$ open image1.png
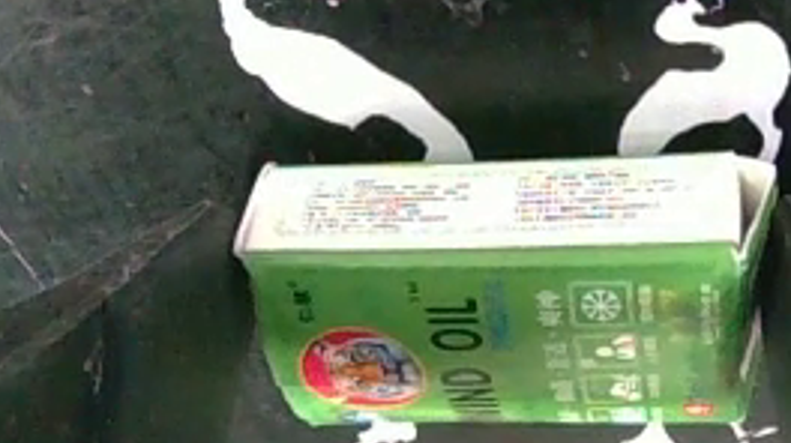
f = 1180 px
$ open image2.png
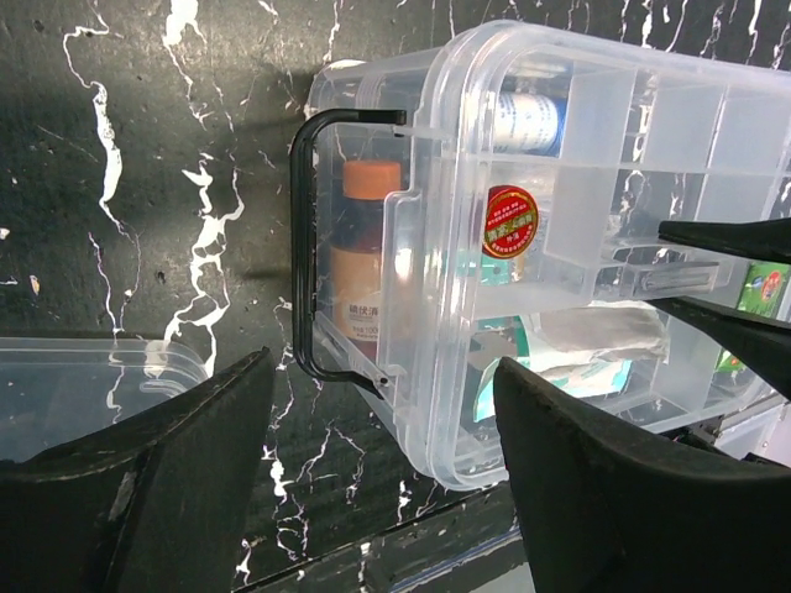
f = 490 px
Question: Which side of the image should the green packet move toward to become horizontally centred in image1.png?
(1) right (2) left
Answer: 2

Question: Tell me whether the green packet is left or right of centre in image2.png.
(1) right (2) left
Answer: 1

